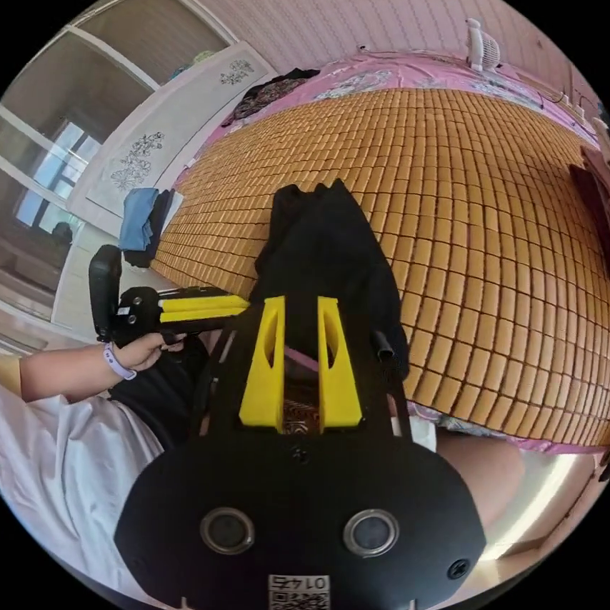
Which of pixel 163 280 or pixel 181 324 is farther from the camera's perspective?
pixel 163 280

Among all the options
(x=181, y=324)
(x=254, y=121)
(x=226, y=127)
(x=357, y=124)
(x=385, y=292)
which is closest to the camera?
(x=181, y=324)

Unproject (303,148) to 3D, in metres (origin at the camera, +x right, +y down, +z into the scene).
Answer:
(-0.003, -0.365, 0.382)

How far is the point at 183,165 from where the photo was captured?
32.16 inches

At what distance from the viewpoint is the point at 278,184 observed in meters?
0.37

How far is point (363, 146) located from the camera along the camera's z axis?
12.09 inches

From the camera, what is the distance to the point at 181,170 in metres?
0.82

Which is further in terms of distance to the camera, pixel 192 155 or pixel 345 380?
pixel 192 155

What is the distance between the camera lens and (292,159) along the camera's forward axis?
0.38m

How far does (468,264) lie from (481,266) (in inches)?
0.63

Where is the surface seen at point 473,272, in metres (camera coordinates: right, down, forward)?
(0.184, -0.034, 0.170)

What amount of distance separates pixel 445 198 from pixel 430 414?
0.27 m

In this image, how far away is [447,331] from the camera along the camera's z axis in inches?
6.70

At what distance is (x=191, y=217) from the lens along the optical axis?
0.52 m

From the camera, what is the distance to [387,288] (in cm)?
20.3

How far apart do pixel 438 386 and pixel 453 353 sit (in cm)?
3.5

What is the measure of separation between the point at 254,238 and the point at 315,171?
18.1 cm

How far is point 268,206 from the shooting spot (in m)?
0.35

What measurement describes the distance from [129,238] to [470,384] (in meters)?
0.93

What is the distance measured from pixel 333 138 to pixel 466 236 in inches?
14.13

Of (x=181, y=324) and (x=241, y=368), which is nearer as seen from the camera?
(x=241, y=368)

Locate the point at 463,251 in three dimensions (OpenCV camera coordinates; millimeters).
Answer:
(180, -59, 180)

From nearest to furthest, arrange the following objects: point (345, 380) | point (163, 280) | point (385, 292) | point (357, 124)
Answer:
point (345, 380) < point (385, 292) < point (357, 124) < point (163, 280)
